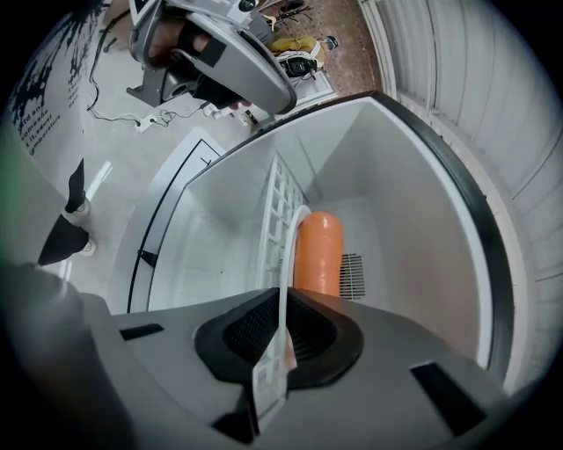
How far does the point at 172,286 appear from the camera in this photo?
0.225 m

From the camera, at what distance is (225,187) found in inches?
10.74

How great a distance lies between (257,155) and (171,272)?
11.83 inches

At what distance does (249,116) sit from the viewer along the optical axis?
1988 mm

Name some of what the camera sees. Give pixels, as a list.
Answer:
- wire shelf [274, 211]
- plate [286, 256]

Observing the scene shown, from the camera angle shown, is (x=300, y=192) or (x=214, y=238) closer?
(x=300, y=192)

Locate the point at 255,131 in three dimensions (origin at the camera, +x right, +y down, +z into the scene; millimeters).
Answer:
(-484, -1612, 2039)

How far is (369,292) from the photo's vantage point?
19.1cm

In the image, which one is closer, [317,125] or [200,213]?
[317,125]

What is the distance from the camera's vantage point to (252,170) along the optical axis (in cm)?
23.3

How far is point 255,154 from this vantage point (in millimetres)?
204

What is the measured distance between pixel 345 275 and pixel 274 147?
0.255 m

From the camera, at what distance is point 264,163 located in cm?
21.9

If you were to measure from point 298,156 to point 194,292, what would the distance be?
1.214 feet

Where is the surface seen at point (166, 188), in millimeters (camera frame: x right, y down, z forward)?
(-321, -95, 290)

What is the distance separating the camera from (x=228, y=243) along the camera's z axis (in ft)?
1.245

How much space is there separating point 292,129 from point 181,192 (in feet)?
1.014

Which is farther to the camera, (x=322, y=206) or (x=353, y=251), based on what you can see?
(x=322, y=206)
